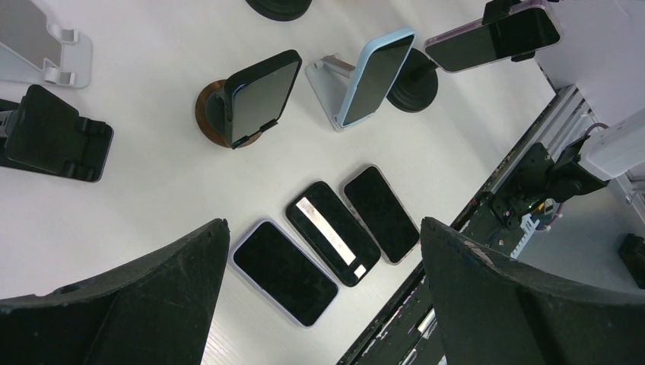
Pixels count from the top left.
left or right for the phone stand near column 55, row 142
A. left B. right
A.

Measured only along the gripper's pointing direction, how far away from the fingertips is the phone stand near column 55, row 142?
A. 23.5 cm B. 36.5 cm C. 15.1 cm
C.

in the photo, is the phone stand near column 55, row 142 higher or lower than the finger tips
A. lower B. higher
B.

